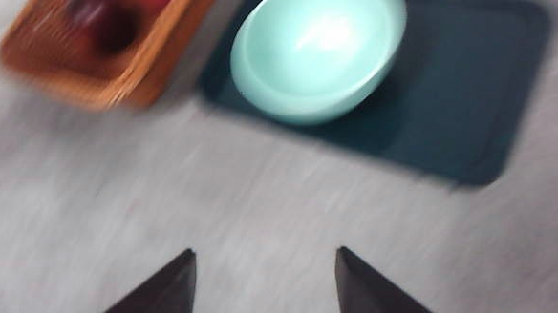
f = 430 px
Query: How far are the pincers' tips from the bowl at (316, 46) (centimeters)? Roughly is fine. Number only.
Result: 28
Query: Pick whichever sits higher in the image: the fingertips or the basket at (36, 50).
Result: the basket at (36, 50)
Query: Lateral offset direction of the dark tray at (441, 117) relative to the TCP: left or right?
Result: right
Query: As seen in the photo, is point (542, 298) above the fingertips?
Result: no
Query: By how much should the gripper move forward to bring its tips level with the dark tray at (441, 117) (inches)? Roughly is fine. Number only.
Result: 8
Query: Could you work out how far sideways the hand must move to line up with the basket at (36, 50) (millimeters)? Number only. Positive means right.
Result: -240
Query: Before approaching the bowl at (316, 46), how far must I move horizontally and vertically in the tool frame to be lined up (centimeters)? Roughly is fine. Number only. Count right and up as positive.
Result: (5, 3)
